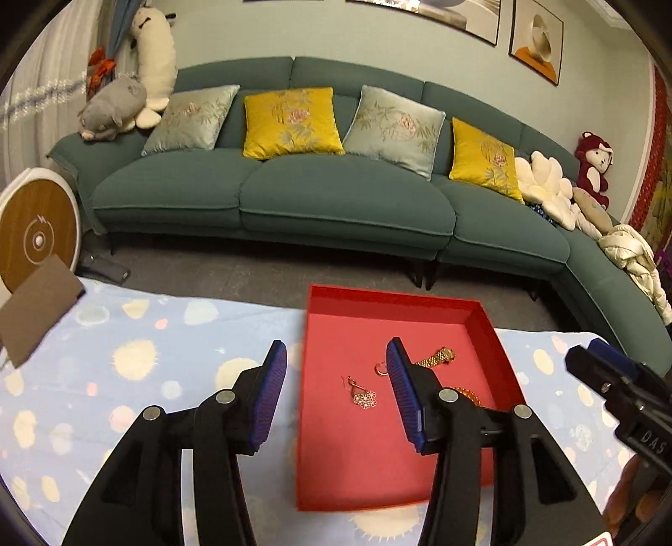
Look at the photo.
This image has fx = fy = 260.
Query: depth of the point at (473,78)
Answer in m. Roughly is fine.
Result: 1.03
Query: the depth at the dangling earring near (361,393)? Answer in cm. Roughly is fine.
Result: 26
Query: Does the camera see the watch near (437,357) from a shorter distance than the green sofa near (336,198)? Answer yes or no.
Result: Yes.
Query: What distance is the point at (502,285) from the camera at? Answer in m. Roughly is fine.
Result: 1.16
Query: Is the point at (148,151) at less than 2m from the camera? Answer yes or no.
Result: Yes.
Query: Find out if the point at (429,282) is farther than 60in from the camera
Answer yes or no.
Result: No.
